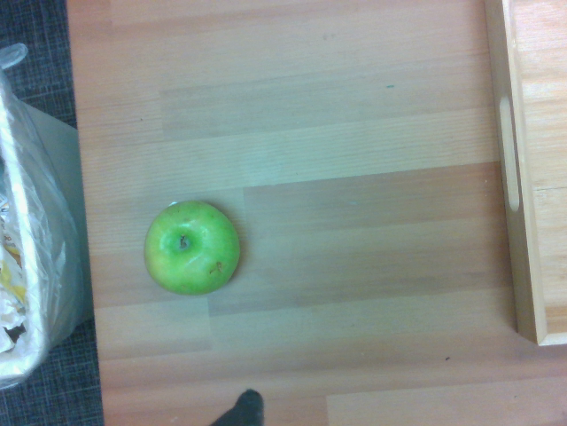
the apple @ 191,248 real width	2.6 inches
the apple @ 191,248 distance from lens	14.8 inches
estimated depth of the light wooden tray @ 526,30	16.7 inches
